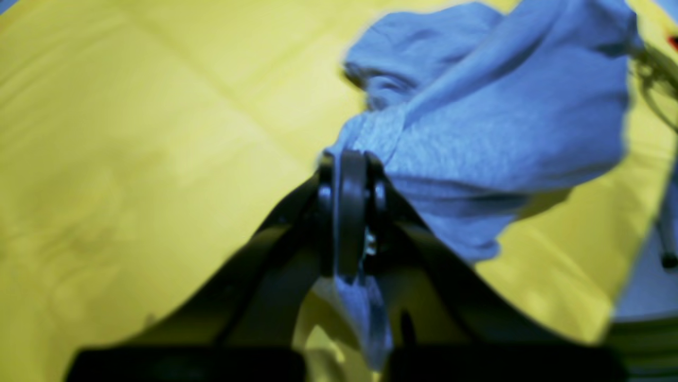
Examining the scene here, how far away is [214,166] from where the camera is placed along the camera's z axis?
0.25 metres

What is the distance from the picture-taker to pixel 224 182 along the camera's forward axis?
0.24 meters

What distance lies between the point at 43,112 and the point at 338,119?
10.24 inches

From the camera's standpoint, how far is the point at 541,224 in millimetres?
271

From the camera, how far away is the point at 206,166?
247 mm

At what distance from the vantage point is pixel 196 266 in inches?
8.48

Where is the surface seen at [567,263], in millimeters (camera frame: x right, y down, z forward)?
(203, 63, 260)

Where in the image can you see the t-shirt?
(492, 122)

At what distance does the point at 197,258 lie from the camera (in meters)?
0.22

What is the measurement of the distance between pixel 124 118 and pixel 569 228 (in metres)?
0.42

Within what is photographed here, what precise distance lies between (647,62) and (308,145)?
48.1 cm

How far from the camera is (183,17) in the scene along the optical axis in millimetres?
306

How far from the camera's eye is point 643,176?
31.5cm

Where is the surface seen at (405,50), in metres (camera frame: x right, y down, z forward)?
(0.069, -0.161, 0.324)

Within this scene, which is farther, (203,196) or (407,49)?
(407,49)
